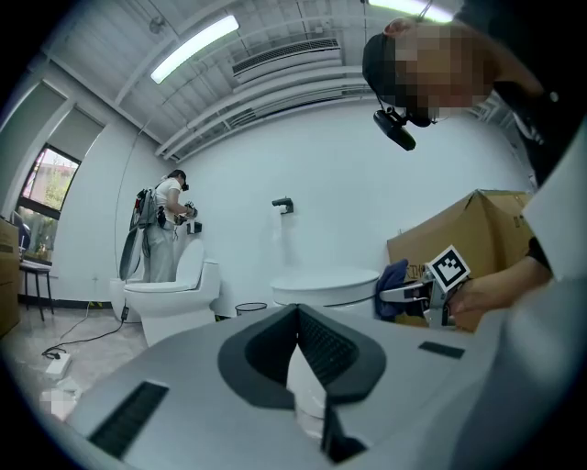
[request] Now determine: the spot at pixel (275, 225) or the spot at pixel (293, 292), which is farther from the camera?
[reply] spot at pixel (275, 225)
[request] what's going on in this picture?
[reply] a wide-angle view over a gripper's black fingers shows two people with handheld or worn gear in a white-walled room with toilets and cardboard boxes.
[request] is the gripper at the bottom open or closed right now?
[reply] looks closed, tips together
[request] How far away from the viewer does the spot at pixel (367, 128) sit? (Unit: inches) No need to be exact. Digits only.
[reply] 47
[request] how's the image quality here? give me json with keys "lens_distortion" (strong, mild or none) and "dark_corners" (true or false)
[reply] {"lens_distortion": "strong", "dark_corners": true}
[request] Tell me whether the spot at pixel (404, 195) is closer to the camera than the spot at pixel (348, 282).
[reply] No.
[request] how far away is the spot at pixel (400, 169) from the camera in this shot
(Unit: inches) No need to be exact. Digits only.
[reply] 40
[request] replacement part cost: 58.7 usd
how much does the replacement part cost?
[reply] 58.7 usd
